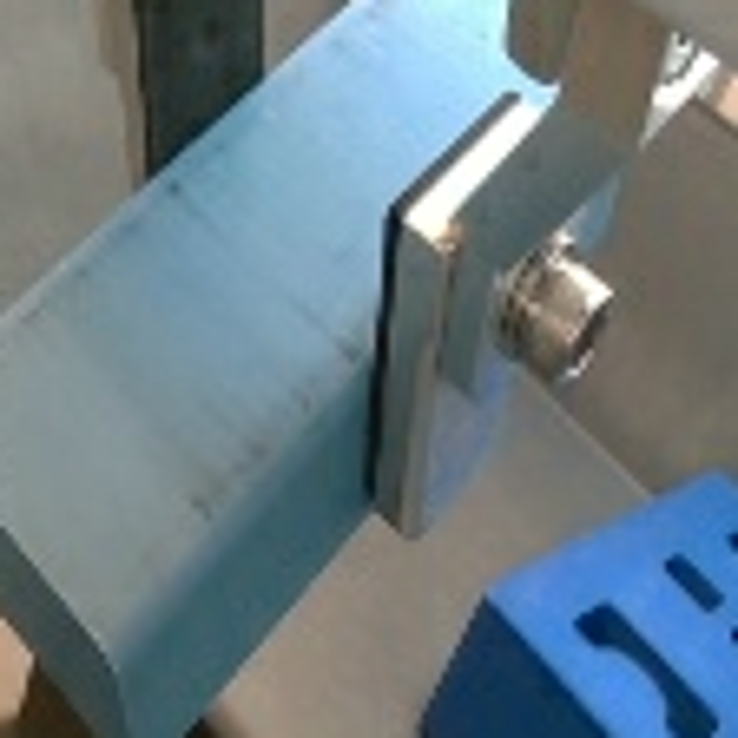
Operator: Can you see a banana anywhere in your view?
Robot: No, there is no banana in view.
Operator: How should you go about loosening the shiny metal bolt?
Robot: Turn it counterclockwise with a fitting tool.
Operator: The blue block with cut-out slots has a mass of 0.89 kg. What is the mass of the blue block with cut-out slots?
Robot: 0.89 kg
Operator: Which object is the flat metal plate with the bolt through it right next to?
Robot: The long metal beam
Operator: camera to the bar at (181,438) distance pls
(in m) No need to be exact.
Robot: 0.11
